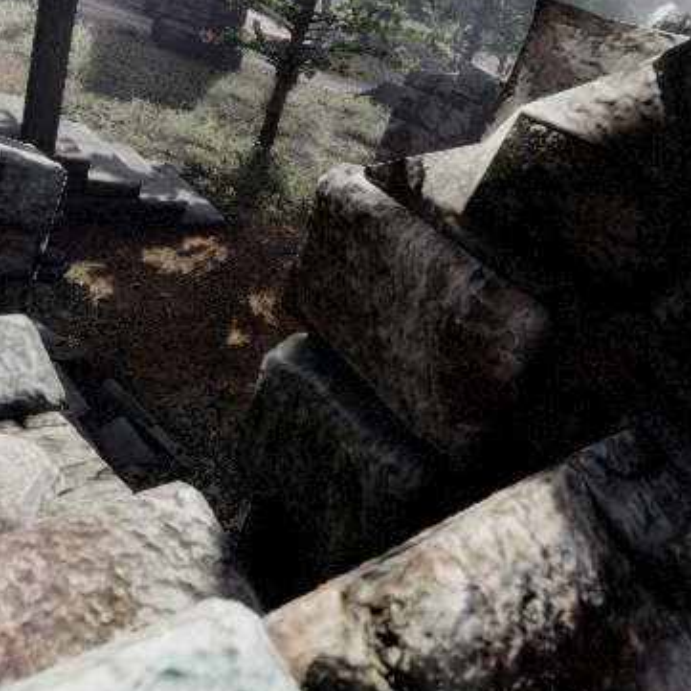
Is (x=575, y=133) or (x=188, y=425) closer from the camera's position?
(x=575, y=133)

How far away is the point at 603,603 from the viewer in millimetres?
685

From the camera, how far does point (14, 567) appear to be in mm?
1501

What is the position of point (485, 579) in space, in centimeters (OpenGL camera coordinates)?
(15, -23, -65)

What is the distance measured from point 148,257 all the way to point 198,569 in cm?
804

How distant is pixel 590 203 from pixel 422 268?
39 cm

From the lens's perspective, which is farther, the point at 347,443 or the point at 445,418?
the point at 347,443

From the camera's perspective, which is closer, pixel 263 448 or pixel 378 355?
pixel 378 355

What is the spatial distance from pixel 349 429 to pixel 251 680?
1017mm

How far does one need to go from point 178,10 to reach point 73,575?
2139cm

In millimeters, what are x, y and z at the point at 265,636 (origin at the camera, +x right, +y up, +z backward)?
(-55, -220, -533)

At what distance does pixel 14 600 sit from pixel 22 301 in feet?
10.8

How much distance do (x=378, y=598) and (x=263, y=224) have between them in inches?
428

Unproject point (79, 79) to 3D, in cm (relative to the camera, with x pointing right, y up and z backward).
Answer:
(-569, 590, -1387)

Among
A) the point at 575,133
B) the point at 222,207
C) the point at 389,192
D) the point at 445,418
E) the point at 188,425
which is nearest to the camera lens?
the point at 575,133

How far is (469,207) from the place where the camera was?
120 cm

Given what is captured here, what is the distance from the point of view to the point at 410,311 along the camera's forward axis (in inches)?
51.7

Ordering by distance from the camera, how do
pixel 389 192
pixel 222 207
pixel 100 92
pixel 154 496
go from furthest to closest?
pixel 100 92 > pixel 222 207 > pixel 154 496 > pixel 389 192

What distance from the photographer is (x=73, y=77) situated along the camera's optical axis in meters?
13.6

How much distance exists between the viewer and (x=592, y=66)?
124 centimetres

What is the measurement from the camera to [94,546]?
62.5 inches

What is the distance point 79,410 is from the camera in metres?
6.12

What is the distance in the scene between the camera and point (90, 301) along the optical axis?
7.76m
